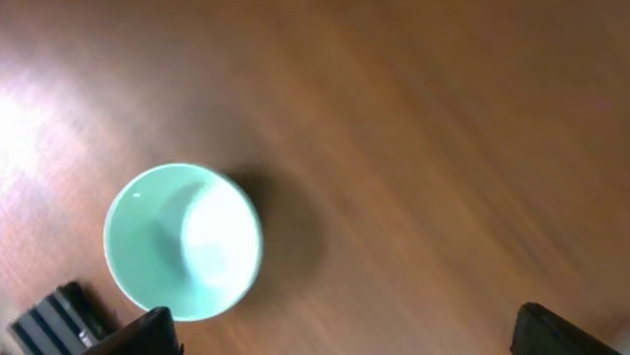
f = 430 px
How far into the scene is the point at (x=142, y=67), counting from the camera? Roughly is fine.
0.38 m
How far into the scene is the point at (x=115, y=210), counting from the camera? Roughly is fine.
0.36 m
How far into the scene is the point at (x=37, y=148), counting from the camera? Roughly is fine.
0.39 m
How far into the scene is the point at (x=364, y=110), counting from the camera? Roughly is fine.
0.36 m
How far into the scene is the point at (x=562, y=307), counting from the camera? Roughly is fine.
0.34 m
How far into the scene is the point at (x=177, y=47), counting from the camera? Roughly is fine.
0.37 m
